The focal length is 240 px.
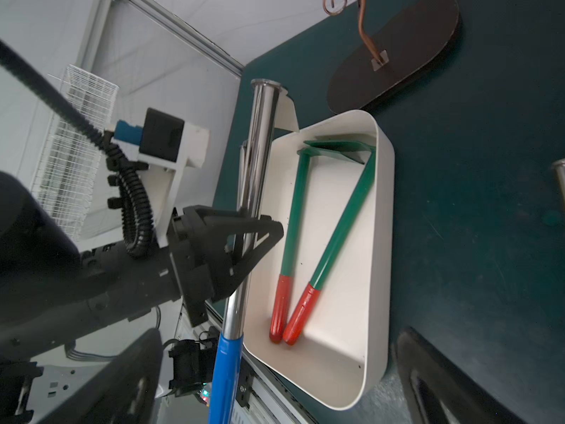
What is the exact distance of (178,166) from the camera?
171mm

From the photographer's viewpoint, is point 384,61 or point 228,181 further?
point 228,181

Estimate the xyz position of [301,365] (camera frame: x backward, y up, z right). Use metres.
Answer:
(-0.367, -0.217, 0.029)

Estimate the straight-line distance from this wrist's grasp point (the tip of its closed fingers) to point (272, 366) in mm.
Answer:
319

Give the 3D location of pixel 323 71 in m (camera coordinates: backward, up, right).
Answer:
(-0.526, 0.291, 0.091)

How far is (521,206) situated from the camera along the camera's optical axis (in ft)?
0.853

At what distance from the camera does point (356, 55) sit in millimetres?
445

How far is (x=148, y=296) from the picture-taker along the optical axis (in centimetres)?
17.5

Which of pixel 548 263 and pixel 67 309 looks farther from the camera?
pixel 548 263

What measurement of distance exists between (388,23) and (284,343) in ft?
1.802

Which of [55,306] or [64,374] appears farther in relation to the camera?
[64,374]

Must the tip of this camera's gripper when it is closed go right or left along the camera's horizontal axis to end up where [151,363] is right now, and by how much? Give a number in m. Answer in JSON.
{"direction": "left", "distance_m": 0.046}

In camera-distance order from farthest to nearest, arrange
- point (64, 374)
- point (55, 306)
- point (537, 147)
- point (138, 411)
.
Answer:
point (64, 374) > point (537, 147) > point (55, 306) > point (138, 411)

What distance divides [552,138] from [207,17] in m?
0.789

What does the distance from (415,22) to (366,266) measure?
0.360 metres

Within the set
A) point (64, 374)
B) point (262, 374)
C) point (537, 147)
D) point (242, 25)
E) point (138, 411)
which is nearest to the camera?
point (138, 411)

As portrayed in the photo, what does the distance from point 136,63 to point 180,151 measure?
649 millimetres

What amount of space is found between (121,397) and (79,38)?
783mm

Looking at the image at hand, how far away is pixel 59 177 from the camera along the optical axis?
0.527 m

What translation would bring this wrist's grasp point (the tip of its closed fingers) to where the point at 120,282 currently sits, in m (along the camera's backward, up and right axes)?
(-0.068, 0.003, -0.111)

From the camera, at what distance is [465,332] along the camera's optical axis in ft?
0.891

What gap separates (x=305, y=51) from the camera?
23.34 inches

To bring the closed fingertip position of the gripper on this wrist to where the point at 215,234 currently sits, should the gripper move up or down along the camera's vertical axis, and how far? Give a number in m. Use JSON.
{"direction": "up", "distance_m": 0.033}

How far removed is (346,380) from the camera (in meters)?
0.327

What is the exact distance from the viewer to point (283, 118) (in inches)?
9.01

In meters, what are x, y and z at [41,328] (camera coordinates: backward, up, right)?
(-0.153, -0.071, -0.159)

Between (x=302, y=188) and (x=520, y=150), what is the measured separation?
0.298 meters
